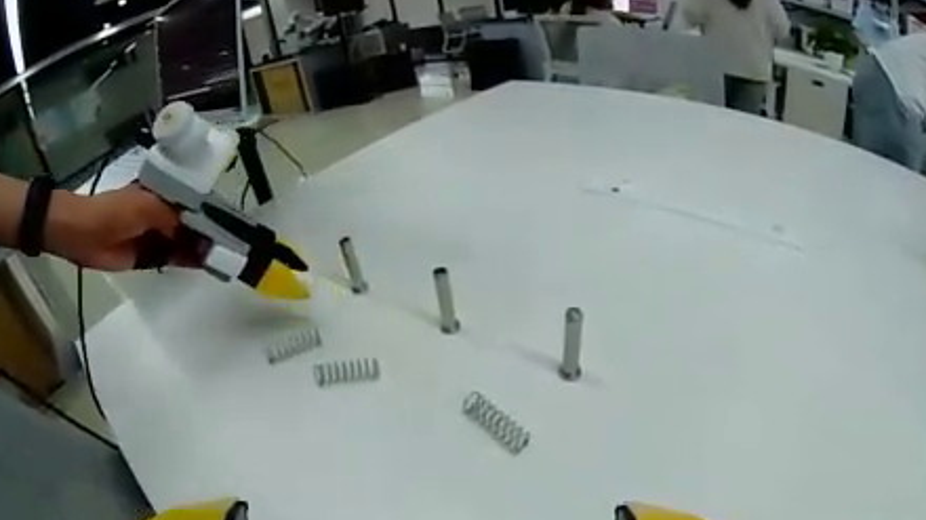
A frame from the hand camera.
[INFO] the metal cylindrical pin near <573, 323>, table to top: 5.6 cm
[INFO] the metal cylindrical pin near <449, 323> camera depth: 36.0 cm
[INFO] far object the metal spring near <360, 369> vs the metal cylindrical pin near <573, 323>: the metal spring
